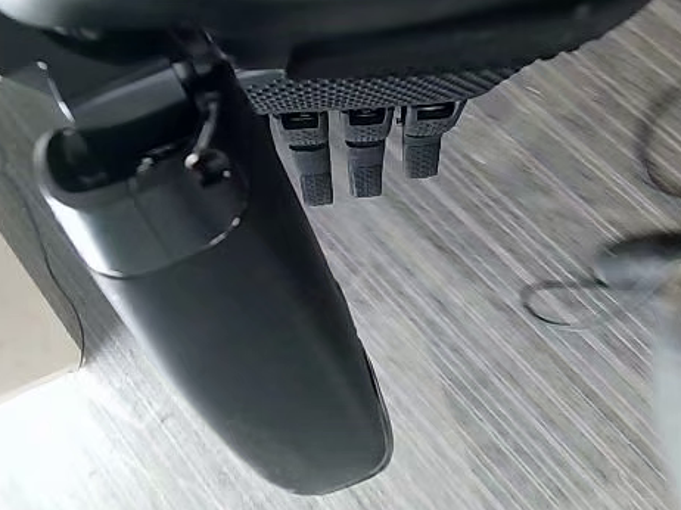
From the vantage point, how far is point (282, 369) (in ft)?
0.279

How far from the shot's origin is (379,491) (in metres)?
0.827

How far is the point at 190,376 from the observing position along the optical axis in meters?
0.082

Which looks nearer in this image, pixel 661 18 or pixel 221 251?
pixel 221 251

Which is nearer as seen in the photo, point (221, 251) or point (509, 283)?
point (221, 251)

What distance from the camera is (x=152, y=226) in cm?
6.5

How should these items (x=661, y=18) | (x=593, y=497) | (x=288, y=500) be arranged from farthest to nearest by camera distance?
(x=288, y=500)
(x=593, y=497)
(x=661, y=18)

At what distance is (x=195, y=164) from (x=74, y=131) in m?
0.018

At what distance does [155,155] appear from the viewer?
0.064 m

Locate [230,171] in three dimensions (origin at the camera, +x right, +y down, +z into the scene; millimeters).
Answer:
(-17, -13, 66)

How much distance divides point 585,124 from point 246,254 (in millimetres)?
596

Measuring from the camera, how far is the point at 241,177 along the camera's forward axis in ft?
0.221

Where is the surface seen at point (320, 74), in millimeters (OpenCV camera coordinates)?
(-3, -26, 63)

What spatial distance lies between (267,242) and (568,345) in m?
0.642

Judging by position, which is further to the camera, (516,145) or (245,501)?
(245,501)

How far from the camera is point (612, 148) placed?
546 mm

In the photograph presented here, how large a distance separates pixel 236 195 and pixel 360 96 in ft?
0.113

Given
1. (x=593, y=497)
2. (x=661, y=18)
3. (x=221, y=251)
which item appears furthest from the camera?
(x=593, y=497)

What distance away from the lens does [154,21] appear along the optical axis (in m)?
0.052

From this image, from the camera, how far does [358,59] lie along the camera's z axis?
61 millimetres

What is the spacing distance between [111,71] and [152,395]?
4.180ft

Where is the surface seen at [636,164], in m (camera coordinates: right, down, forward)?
(0.349, -0.108, 0.540)

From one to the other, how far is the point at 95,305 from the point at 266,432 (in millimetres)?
1339
